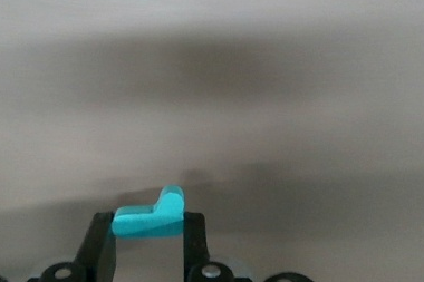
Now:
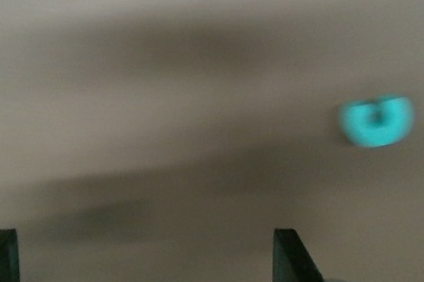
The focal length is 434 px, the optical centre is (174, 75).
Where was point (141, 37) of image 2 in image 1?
[262, 72]
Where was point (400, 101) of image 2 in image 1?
out of view
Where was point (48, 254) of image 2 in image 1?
out of view
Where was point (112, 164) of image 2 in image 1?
[214, 212]
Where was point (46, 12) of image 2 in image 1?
[159, 38]
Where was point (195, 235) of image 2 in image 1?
out of view
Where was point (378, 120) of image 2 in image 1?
out of view
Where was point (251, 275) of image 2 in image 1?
out of view
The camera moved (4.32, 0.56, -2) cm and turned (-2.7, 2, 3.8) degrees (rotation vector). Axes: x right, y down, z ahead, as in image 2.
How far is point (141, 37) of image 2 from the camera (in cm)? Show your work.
Same point in image 1: (262, 72)
Lens distortion: small
Corrected for the turn = (262, 72) rotated by (2.7, -2, -3.8) degrees = (245, 46)
Parallax in x = 245 − 141 = 104 px
Pixels from centre = 245 − 174 = 71 px
Depth = (focal length × move right − pixels from centre × move ahead) / parallax = (434 × 4.32 − 71 × (-2)) / 104 = (1874.88 − (-142)) / 104 = 2016.88 / 104 = 19.4 cm
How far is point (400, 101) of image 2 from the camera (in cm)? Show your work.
Same point in image 1: out of view, so can't triangulate
Depth by eye ≈ 19.7 cm
